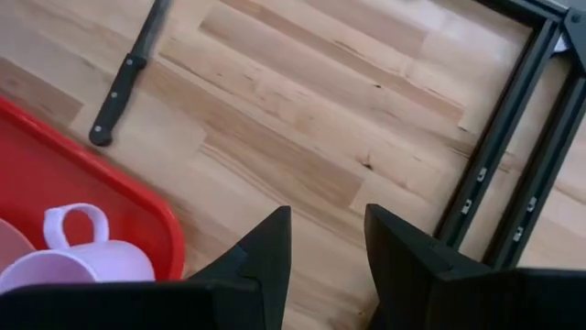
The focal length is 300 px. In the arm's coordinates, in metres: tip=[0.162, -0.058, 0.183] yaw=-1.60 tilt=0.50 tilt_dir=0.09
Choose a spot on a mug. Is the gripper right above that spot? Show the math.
Mug: at (87, 259)
Where the gripper would land: (321, 211)
Offset right in the image ≈ -0.172 m
Offset up in the image ≈ -0.036 m
Image right, in the arm's axes = (cos(yaw), sin(yaw)) = (cos(-1.60), sin(-1.60)) = (-0.029, -1.000)
Image up, in the arm's axes = (-sin(yaw), cos(yaw)) = (1.000, -0.029)
Move = offset right × image right + offset up × image up = -0.172 × (-0.029, -1.000) + (-0.036) × (1.000, -0.029) = (-0.031, 0.173) m
Target = tip + move = (0.162, -0.058) + (-0.031, 0.173) = (0.131, 0.115) m
Length of the move = √((-0.031)² + 0.173²) = 0.176 m
Lined up (within 0.02 m)? 0.176 ≥ 0.02, so no
